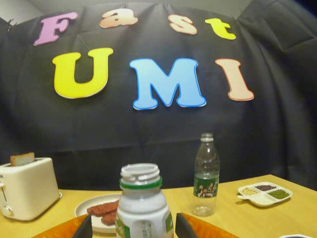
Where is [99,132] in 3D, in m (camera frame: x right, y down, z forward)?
(-0.231, 0.058, 0.626)

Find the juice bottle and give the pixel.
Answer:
(144, 226)

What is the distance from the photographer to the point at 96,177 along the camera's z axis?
0.597 meters

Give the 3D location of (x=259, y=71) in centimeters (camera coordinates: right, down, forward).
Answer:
(53.8, -32.1, 75.1)

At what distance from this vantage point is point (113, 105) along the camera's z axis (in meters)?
0.650

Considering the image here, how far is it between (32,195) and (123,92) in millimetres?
531

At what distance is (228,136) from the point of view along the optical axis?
687 mm

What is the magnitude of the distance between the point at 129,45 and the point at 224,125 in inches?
23.04

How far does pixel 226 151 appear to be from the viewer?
676mm

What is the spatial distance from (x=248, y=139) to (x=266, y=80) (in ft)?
1.263

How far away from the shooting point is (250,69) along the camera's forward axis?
30.13 inches

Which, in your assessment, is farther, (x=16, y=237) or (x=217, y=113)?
(x=217, y=113)

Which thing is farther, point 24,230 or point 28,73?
point 28,73

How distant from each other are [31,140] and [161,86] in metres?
0.625

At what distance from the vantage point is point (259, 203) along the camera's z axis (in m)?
0.294

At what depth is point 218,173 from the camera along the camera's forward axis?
1.051 ft

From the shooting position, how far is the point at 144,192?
0.109m
